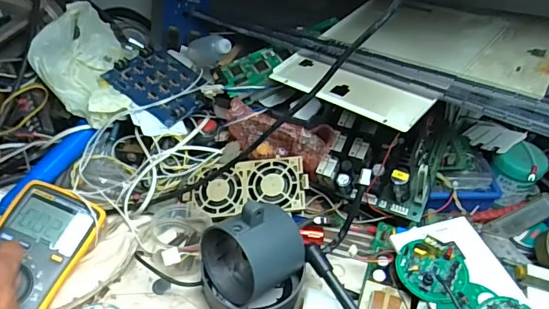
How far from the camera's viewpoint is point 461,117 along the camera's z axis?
2.068 ft

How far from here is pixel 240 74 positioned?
0.570m

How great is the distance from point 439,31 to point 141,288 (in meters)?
0.452

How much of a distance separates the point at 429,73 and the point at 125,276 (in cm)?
38.6

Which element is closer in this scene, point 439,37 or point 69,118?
point 439,37

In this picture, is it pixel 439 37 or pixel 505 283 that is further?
pixel 439 37

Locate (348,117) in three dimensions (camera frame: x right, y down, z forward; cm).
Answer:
(8.9, -4.5, 54.9)

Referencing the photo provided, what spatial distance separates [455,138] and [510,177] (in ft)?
0.260

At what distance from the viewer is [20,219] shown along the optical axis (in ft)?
1.554

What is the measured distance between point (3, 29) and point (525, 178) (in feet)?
2.245

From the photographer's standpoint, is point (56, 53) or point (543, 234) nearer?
point (543, 234)

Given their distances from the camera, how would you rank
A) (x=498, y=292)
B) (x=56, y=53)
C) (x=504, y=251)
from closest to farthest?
(x=498, y=292) → (x=504, y=251) → (x=56, y=53)

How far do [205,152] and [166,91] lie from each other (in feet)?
0.358

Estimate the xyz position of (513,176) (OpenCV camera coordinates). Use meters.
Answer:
(0.290, 0.027, 0.558)

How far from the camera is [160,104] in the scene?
0.593 m

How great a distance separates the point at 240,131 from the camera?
1.807 ft

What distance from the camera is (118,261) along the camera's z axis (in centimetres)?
50.7

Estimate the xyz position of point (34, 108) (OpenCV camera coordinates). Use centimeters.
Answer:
(-32.0, -6.2, 61.4)

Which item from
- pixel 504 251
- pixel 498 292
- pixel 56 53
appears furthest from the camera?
pixel 56 53

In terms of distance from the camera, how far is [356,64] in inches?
19.70

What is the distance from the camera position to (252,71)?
0.569 m

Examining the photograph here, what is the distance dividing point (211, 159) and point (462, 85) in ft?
0.952

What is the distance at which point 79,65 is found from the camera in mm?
605
